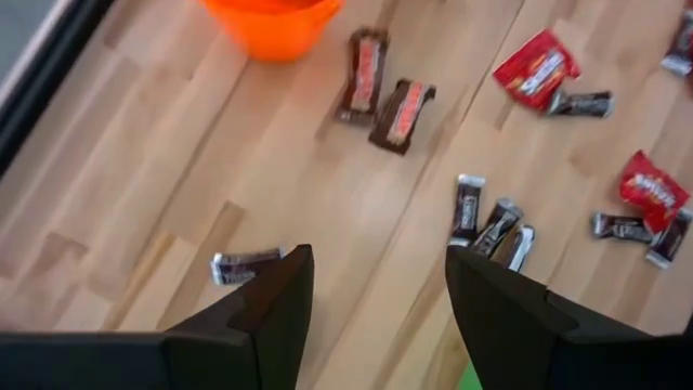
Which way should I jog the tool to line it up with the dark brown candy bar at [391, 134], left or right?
Right

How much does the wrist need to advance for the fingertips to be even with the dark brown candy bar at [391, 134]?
25.7 centimetres

